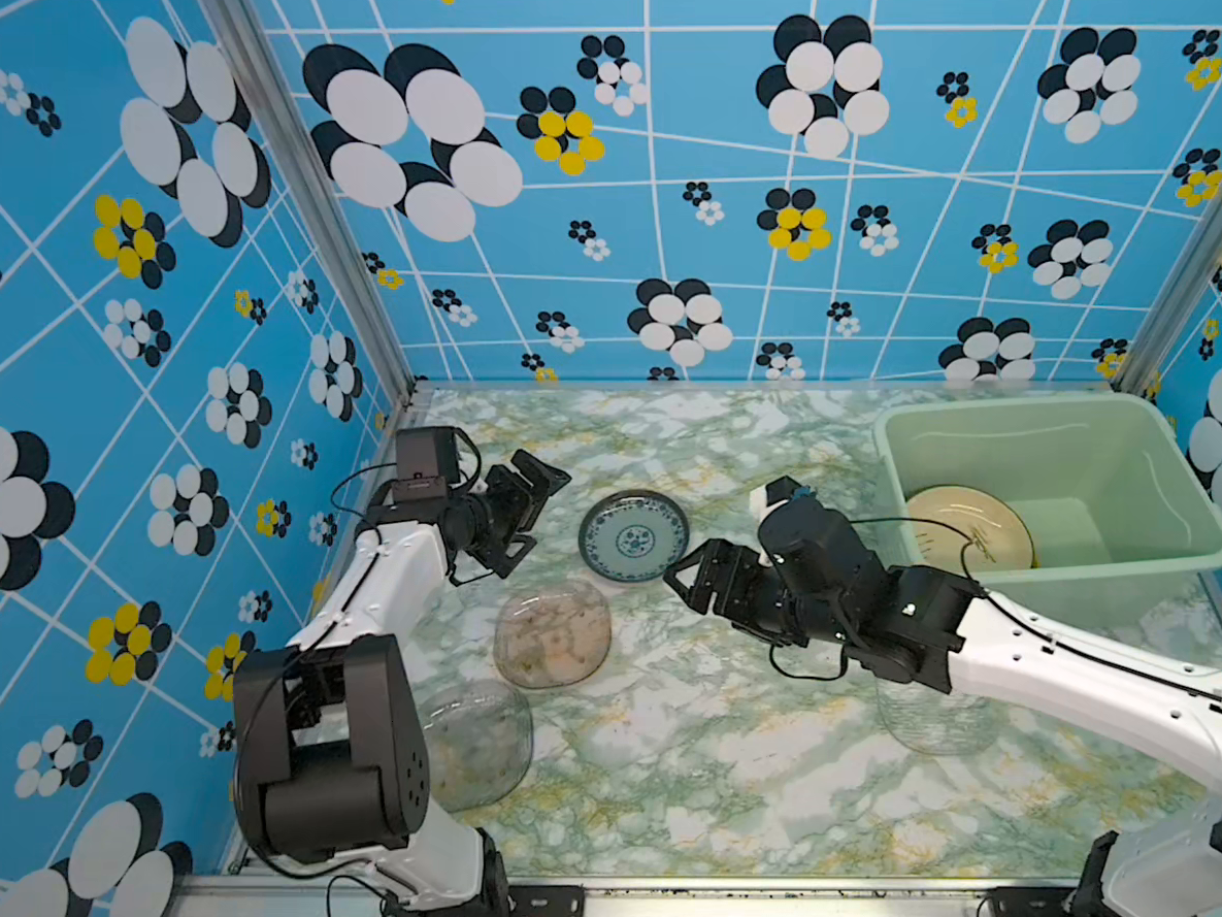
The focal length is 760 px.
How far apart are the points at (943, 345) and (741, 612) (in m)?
0.73
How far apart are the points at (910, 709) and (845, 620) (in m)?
0.40
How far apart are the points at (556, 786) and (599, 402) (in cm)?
57.9
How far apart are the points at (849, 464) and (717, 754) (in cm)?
46.6
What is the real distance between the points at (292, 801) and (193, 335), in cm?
54.6
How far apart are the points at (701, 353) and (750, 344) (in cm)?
8.0
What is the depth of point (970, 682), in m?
0.52
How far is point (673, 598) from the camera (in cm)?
99.1
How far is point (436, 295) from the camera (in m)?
1.14
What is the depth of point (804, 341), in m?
1.21
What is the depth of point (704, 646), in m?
0.95
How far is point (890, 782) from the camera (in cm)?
84.6
